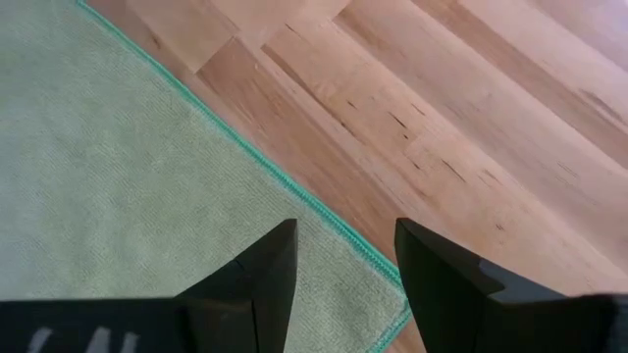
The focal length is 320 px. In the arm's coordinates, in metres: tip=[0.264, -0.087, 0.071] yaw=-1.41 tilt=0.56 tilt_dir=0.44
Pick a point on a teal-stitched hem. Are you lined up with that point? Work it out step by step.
Teal-stitched hem: pixel (376, 259)
Where the gripper would land: (362, 234)
Gap right in the picture ≈ 0.007 m
Gap up in the picture ≈ -0.014 m
Picture right, in the arm's axes = (cos(yaw), sin(yaw)) = (cos(-1.41), sin(-1.41)) = (0.160, -0.987)
Picture up, in the arm's axes = (-sin(yaw), cos(yaw)) = (0.987, 0.160)
Move = gap right · picture right + gap up · picture up = 0.007 · (0.160, -0.987) + (-0.014) · (0.987, 0.160) = (-0.013, -0.009) m
New position = tip + move = (0.264, -0.087) + (-0.013, -0.009) = (0.251, -0.096) m
Length of the move = √((-0.013)² + (-0.009)²) = 0.016 m
Lined up (within 0.02 m)? 0.016 < 0.02, so yes
